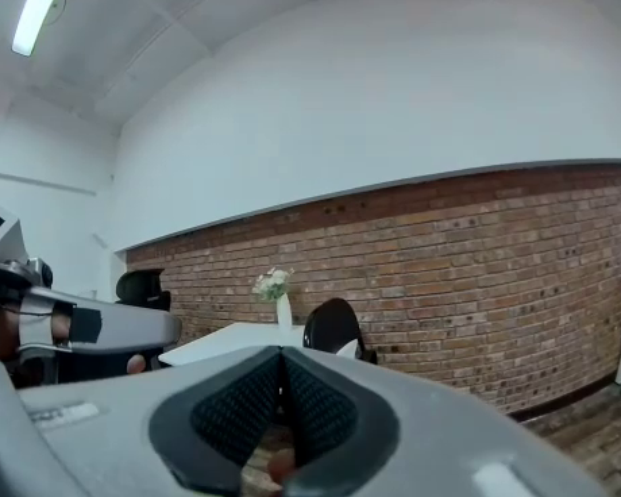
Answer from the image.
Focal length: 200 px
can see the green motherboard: no
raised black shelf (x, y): raised black shelf not found
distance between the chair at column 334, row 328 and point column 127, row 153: 2670 mm
